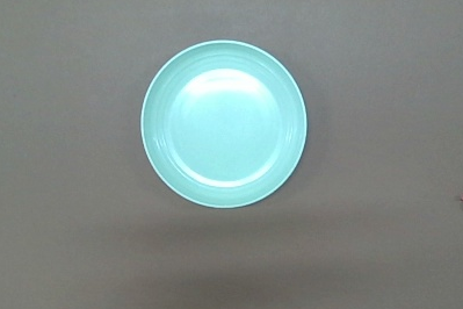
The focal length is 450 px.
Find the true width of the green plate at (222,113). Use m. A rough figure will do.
0.20 m
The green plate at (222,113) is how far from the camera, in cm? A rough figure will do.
55 cm
